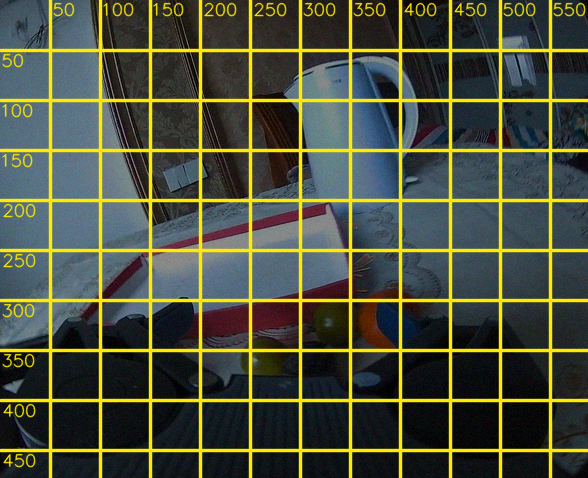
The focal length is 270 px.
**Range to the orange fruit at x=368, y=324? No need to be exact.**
roughly 0.17 m

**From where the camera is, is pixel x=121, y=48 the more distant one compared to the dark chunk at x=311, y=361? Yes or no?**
yes

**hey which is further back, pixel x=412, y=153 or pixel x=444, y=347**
pixel x=412, y=153

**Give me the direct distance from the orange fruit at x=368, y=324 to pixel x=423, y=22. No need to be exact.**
roughly 3.85 m

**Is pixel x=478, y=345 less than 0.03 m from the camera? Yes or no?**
no

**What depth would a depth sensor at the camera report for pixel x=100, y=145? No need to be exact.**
roughly 0.84 m

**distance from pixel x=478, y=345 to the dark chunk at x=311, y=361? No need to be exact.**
roughly 0.10 m

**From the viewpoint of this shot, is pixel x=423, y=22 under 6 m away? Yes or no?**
yes

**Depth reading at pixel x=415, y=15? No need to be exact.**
roughly 2.36 m

